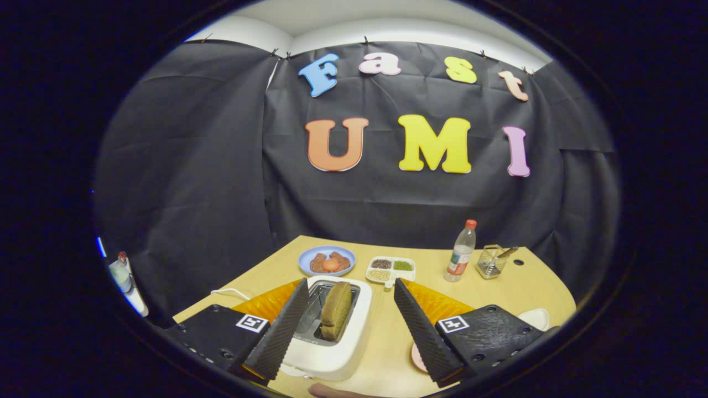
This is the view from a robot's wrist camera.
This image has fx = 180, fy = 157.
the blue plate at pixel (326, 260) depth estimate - 56.6 centimetres.
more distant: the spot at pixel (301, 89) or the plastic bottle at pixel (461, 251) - The spot at pixel (301, 89).
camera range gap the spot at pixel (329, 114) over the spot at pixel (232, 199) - 17.5 centimetres.
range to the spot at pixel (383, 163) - 82.5 centimetres.
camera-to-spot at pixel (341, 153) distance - 84.7 centimetres.
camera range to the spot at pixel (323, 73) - 77.0 centimetres.
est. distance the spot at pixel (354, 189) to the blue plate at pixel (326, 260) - 42.5 centimetres.
